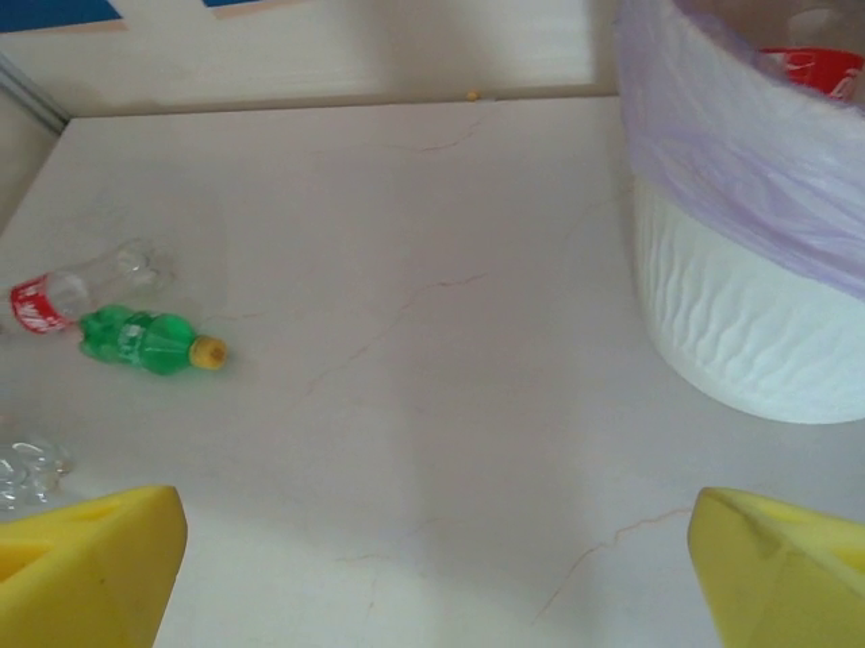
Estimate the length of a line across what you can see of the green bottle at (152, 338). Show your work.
Real size ≈ 5.4 cm
Opposite edges: (147, 371), (156, 315)
Apparent size = √((156 - 147)² + (371 - 315)²) = 57 px
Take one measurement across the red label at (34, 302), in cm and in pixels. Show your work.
Real size ≈ 5.7 cm
Opposite edges: (24, 283), (49, 331)
Apparent size = √((49 - 24)² + (331 - 283)²) = 54 px
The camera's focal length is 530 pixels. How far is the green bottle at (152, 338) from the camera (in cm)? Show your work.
Distance = focal length × real size / apparent size = 530 × 5.4 / 57 = 50.2 cm
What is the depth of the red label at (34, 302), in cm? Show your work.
Distance = focal length × real size / apparent size = 530 × 5.7 / 54 = 55.9 cm
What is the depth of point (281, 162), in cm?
63.3
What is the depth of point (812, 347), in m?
0.25
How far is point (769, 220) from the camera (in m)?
0.18
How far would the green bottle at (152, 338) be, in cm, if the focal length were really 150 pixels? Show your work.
Distance = focal length × real size / apparent size = 150 × 5.4 / 57 = 14.2 cm
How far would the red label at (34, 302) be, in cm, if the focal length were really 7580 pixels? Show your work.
Distance = focal length × real size / apparent size = 7580 × 5.7 / 54 = 800.1 cm
